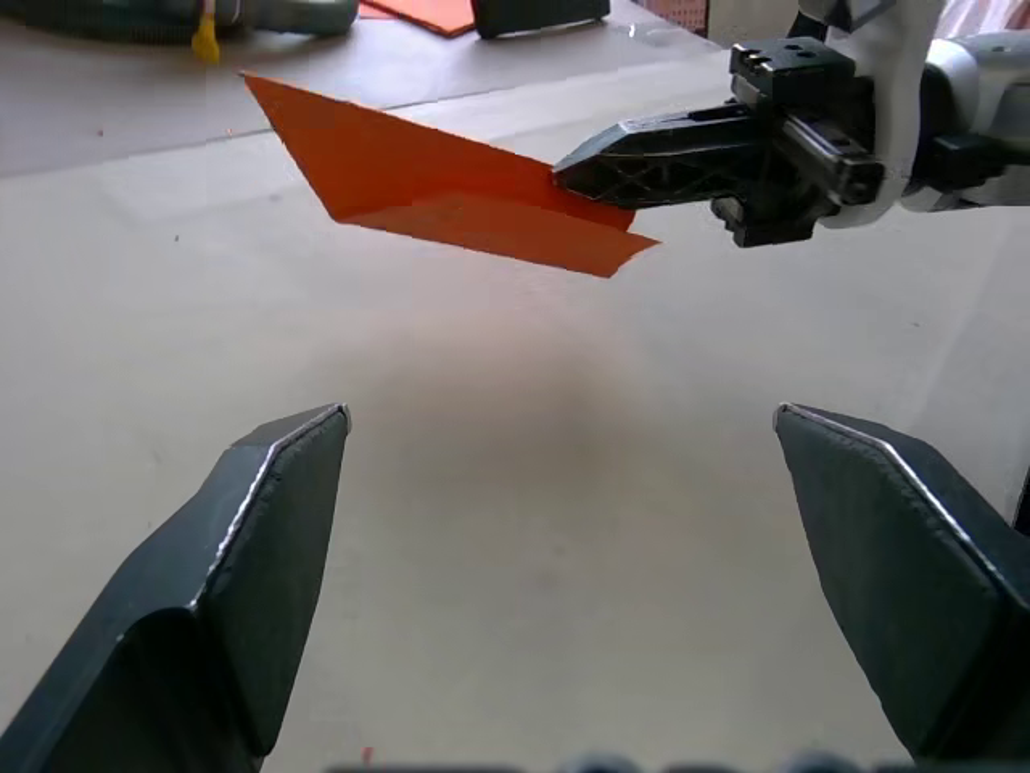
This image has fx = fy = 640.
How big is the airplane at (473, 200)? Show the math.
Actual span ~ 12.9 cm
Endpoints: (283, 144), (641, 251)
Span in pixels = sqrt((641 - 283)**2 + (251 - 144)**2) = 374 px
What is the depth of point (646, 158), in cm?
20.9
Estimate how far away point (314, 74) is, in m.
0.403
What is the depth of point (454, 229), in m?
0.218
